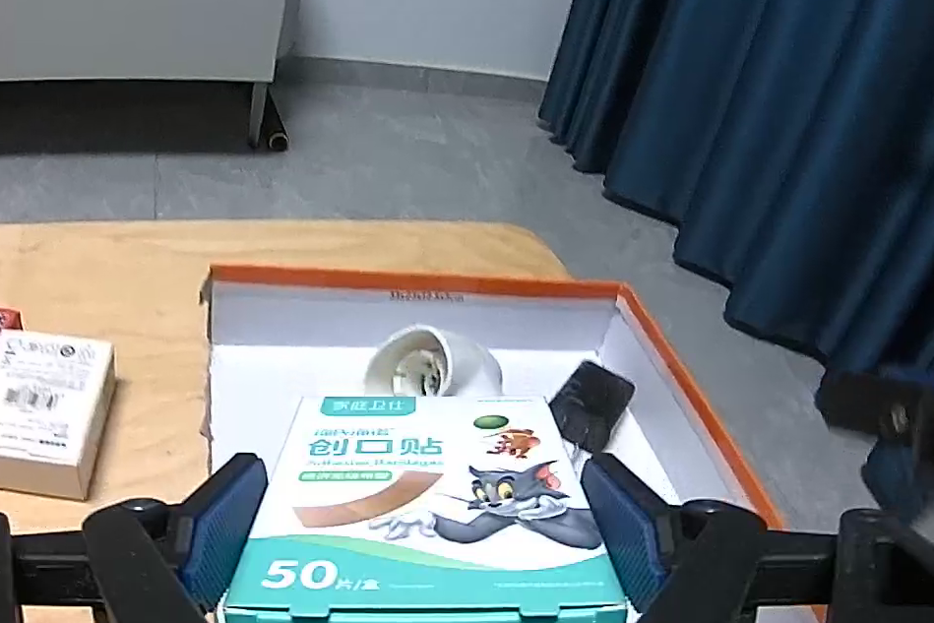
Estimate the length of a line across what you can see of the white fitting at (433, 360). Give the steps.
True size ≈ 5.7 cm
Edge pixels: (371, 359), (498, 363)
Apparent size = √((498 − 371)² + (363 − 359)²) = 127 px
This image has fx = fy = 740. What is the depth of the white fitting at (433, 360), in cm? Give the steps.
Distance = focal length × true size ÷ apparent size = 740 × 5.7 ÷ 127 = 33.2 cm
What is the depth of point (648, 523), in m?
0.106
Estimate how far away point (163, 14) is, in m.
1.089
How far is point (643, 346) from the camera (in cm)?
39.2
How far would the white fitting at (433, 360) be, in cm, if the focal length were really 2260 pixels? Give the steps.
Distance = focal length × true size ÷ apparent size = 2260 × 5.7 ÷ 127 = 101.4 cm
